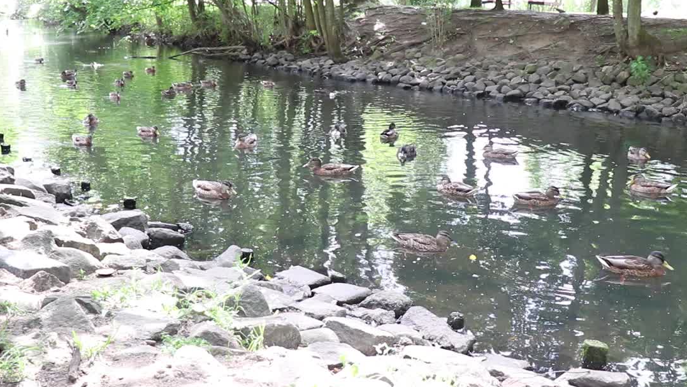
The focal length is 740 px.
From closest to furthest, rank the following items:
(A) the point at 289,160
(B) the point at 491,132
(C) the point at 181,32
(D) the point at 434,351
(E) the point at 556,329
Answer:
(D) the point at 434,351 < (E) the point at 556,329 < (A) the point at 289,160 < (B) the point at 491,132 < (C) the point at 181,32

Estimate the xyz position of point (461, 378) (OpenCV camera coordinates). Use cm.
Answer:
(83, 130, 520)

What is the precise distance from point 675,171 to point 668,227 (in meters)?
4.46

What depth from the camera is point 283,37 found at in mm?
35196

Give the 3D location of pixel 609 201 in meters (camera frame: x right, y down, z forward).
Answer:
(4.74, 0.15, 13.10)

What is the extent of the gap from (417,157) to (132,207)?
22.1 ft

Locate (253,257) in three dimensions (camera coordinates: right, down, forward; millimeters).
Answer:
(-1210, 864, 9971)

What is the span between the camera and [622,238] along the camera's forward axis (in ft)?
36.8

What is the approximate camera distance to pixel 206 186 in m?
12.4

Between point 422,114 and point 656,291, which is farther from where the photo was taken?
point 422,114

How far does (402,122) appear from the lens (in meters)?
20.6

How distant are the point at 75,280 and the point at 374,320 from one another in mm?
3025

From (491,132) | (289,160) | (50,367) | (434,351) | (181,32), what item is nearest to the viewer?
(50,367)

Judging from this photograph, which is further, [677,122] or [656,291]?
[677,122]

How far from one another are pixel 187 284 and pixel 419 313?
258 centimetres

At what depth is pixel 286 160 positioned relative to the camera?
51.2 ft

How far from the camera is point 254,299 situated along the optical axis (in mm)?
6429

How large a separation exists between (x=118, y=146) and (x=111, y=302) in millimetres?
10875

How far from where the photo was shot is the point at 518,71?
26.8m

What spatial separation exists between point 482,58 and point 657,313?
2147cm

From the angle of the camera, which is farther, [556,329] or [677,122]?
[677,122]

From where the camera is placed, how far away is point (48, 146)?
15.9m

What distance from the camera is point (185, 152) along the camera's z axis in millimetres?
16029
